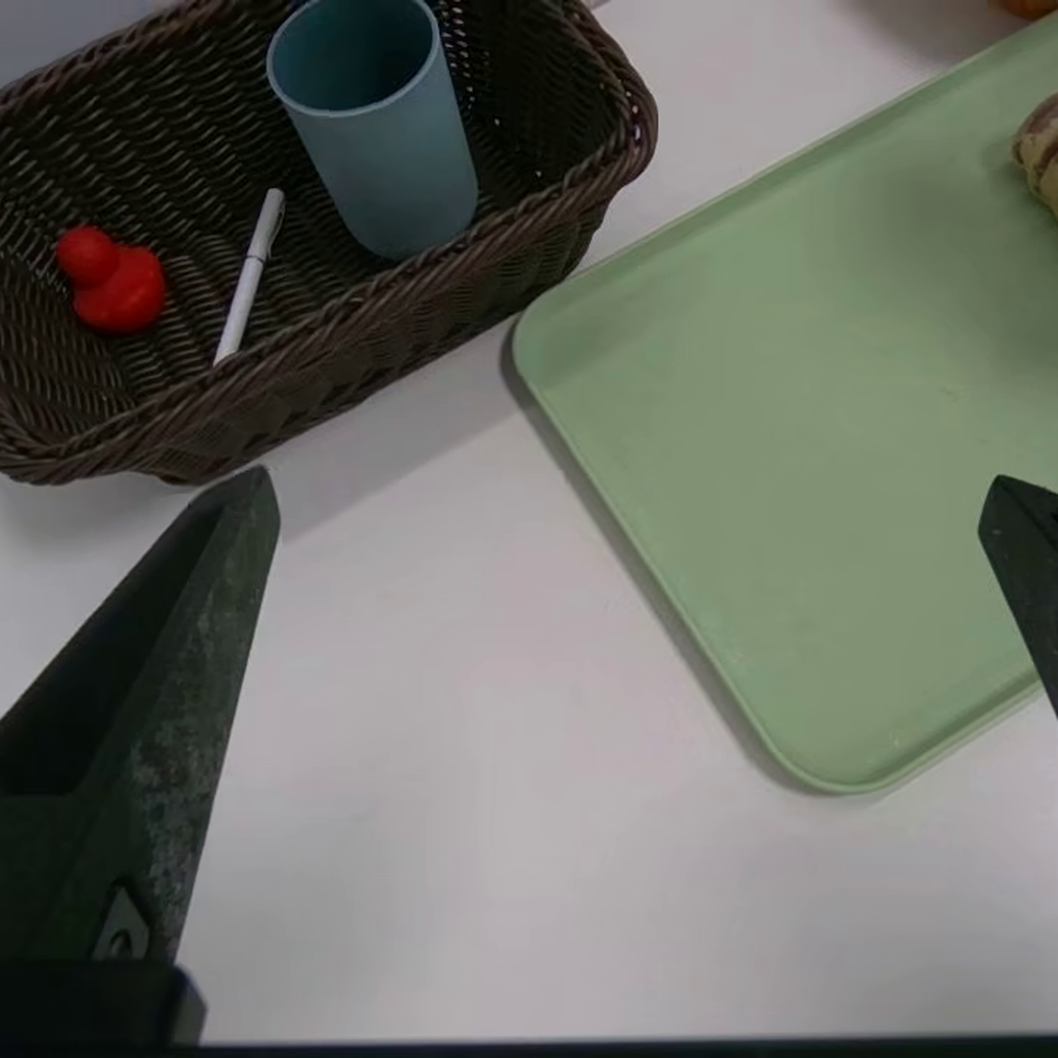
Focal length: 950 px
Were the brown basket @ x=135, y=141 exchanged with an item placed at the very middle of the picture, in which direction, left or right, would the item be carried?
A: left B: right
Answer: A
If you walked around to the far side and faced the camera, would the blue-grey cup @ x=359, y=56 be on your right or left relative to the red toy duck @ x=116, y=276?
A: left B: right
Answer: A
When passing the blue-grey cup @ x=359, y=56 over to the red toy duck @ x=116, y=276, does the object travel rightward in the photo?
A: yes B: no
Answer: B
